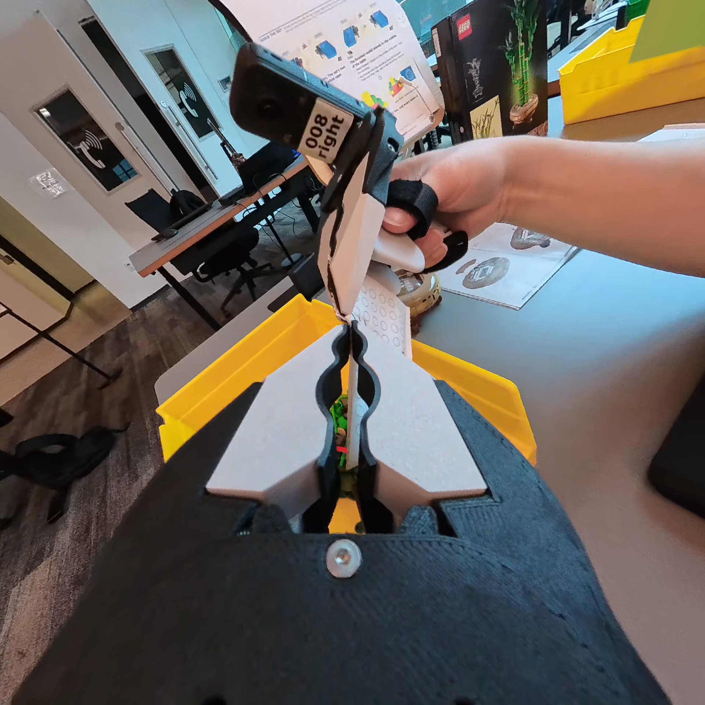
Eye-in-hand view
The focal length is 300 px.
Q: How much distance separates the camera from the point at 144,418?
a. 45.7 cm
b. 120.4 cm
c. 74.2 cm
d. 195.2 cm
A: d
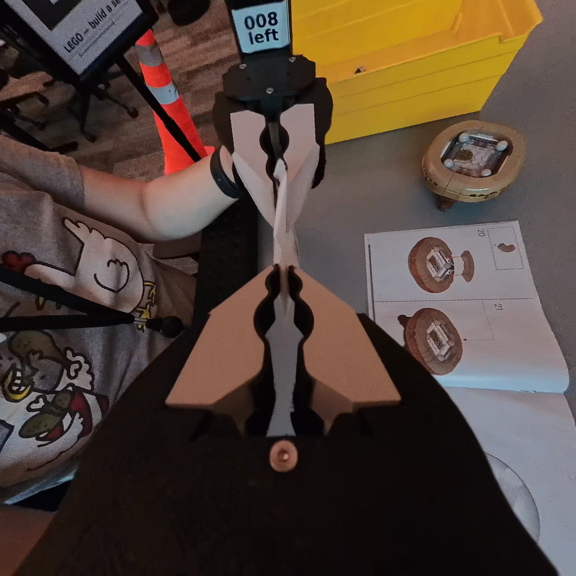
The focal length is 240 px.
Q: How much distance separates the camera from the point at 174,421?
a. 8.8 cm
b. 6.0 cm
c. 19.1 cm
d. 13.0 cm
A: b
